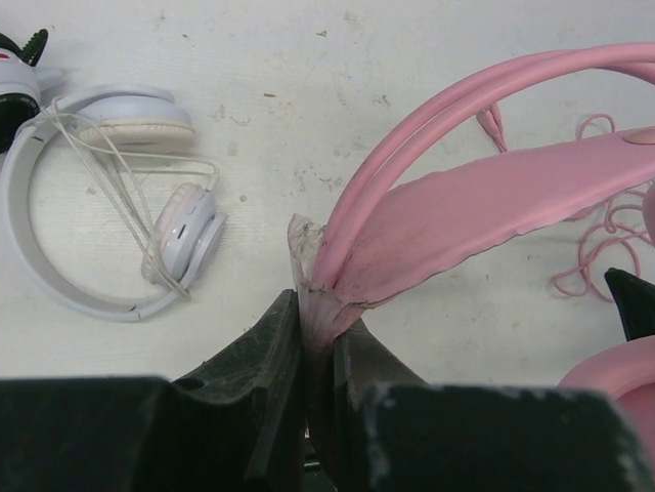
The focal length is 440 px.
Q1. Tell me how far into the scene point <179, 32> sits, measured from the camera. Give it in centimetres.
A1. 43.7

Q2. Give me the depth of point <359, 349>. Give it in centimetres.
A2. 9.3

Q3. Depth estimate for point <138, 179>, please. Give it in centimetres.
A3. 41.9

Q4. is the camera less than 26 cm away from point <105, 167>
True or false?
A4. false

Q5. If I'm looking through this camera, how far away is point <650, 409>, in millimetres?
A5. 187

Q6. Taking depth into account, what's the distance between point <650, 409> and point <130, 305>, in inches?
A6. 15.3

